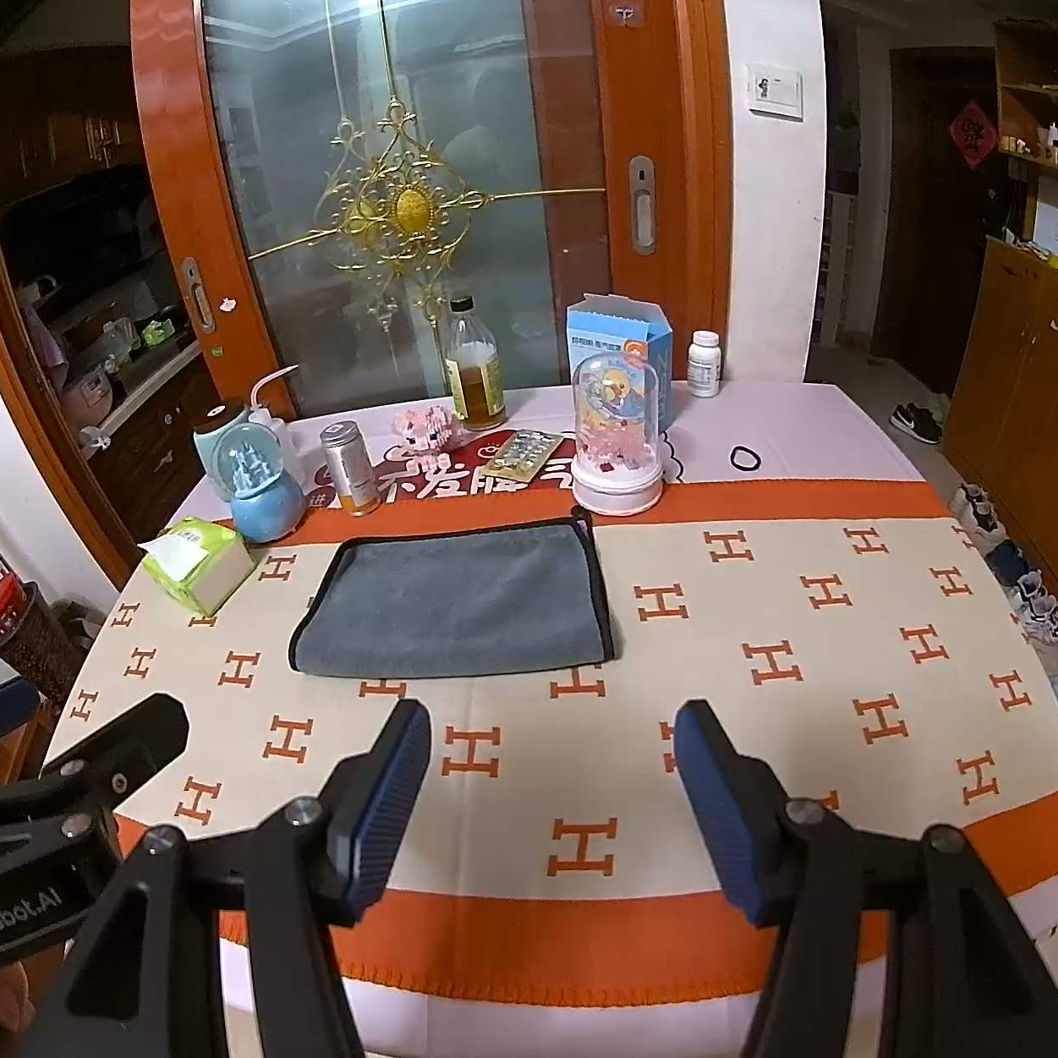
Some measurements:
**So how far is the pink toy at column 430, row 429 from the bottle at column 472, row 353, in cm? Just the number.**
12.6

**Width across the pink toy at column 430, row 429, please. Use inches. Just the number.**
3.3

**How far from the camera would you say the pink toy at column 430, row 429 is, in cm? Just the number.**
64.2

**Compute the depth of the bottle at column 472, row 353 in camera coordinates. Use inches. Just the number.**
25.9

